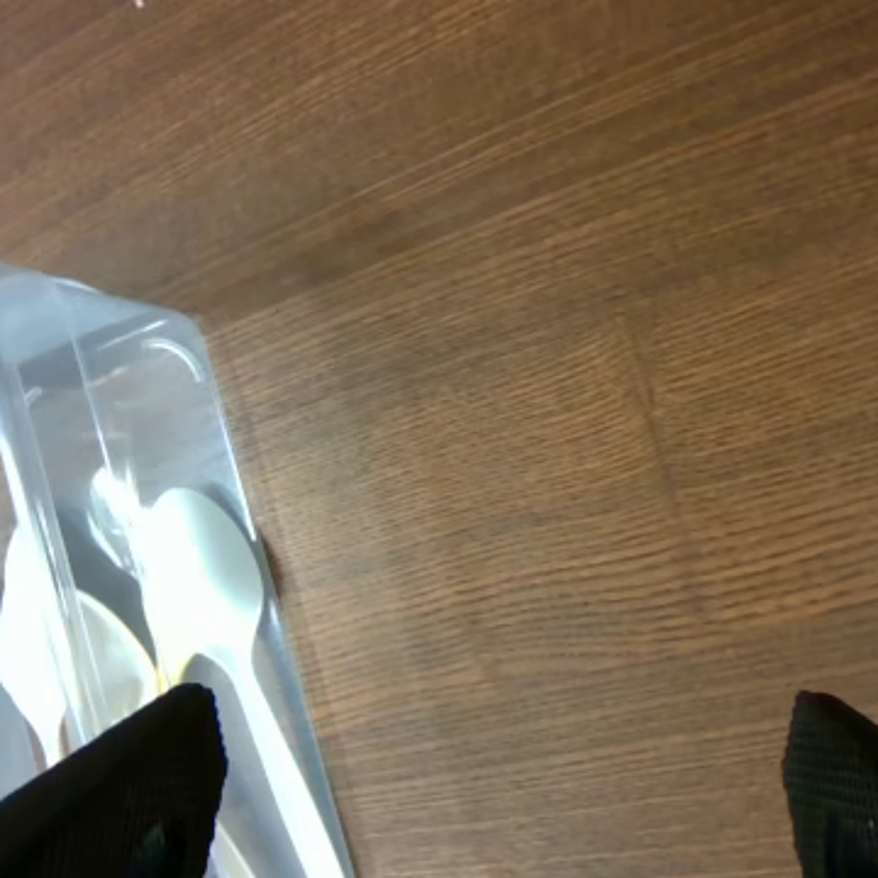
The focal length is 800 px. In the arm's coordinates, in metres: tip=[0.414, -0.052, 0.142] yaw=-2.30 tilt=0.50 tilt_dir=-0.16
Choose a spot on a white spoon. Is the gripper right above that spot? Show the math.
White spoon: pixel (203, 588)
Going straight down, the gripper lands at: (646, 545)
Offset right in the picture ≈ -0.153 m
Offset up in the picture ≈ -0.022 m
Picture right, in the arm's axes = (cos(yaw), sin(yaw)) = (cos(-2.30), sin(-2.30)) = (-0.666, -0.746)
Picture up, in the arm's axes = (-sin(yaw), cos(yaw)) = (0.746, -0.666)
Move = offset right * picture right + offset up * picture up = -0.153 * (-0.666, -0.746) + (-0.022) * (0.746, -0.666) = (0.085, 0.129) m
Target = tip + move = (0.414, -0.052) + (0.085, 0.129) = (0.499, 0.077) m
Length of the move = sqrt(0.085^2 + 0.129^2) = 0.154 m
Lined up (within 0.02 m)? 0.154 >= 0.02, so no
